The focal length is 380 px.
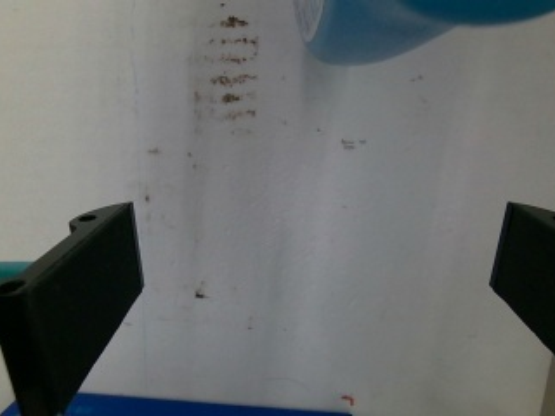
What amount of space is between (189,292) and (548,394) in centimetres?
27.6

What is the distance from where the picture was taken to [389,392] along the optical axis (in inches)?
10.90

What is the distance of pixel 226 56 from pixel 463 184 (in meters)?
0.175

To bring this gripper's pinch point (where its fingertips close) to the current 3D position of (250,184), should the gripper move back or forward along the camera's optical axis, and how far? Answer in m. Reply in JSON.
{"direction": "forward", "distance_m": 0.136}

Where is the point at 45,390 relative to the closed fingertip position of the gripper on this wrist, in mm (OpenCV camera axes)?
(-50, 23, -50)

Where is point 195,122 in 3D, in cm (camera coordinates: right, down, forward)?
(-5.3, -5.5, 24.2)

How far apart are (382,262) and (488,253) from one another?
7.3 cm

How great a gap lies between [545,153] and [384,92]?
0.114 m

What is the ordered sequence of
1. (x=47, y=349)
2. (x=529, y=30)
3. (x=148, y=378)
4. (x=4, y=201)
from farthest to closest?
(x=148, y=378)
(x=4, y=201)
(x=529, y=30)
(x=47, y=349)

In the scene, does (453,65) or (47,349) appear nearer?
(47,349)

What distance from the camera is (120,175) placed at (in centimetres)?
25.0

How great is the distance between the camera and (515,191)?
247 mm

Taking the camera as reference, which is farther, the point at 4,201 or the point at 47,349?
the point at 4,201

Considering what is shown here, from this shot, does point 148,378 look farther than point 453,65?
Yes

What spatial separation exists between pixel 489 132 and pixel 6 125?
31.4 centimetres

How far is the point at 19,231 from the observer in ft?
0.848

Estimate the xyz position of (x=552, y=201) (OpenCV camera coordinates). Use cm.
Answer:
(18.4, -0.4, 24.8)

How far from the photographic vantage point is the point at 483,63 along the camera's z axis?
232 millimetres

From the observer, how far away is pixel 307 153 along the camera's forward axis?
24.5 centimetres

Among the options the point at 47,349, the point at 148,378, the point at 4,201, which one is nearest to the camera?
the point at 47,349

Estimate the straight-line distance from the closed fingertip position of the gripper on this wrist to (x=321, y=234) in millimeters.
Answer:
143

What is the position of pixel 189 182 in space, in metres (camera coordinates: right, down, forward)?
(-0.058, -0.017, 0.250)

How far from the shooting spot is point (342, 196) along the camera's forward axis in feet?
0.819

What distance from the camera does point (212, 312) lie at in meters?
0.267

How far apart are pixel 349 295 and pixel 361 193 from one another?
7.3 cm

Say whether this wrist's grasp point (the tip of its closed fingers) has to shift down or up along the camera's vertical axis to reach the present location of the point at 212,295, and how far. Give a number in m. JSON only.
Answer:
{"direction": "down", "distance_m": 0.054}

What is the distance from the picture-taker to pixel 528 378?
0.273 m
